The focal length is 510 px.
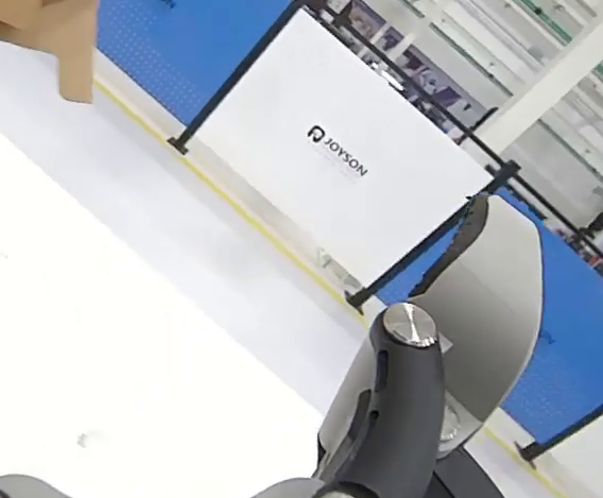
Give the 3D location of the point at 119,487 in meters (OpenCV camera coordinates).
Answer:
(-0.120, 0.155, 0.335)

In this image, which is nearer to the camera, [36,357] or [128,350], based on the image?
[36,357]

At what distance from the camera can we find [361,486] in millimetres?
73

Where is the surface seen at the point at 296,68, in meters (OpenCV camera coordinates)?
(-0.053, -0.909, 2.604)

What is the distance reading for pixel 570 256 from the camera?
2.874 meters

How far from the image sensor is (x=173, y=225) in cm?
214.9

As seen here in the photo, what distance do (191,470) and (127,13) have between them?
8.740 feet

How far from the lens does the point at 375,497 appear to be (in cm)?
7.3

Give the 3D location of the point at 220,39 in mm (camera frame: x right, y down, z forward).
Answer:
(-442, -1071, 2550)

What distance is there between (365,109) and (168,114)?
3.460 ft

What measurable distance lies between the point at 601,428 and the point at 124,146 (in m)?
2.928

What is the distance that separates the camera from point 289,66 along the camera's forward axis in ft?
8.528

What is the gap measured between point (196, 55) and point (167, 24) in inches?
8.90

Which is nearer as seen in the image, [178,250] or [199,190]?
[178,250]

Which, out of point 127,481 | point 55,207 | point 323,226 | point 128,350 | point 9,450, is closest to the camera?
point 9,450

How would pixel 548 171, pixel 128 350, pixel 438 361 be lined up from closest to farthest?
pixel 438 361
pixel 128 350
pixel 548 171

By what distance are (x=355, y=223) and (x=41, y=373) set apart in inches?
103.67

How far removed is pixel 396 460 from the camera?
7.8 cm

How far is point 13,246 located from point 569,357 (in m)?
3.164

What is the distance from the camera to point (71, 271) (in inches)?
17.06

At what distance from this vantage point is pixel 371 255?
2.999m

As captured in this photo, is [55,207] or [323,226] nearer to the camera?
[55,207]

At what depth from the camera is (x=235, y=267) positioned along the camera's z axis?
2311mm
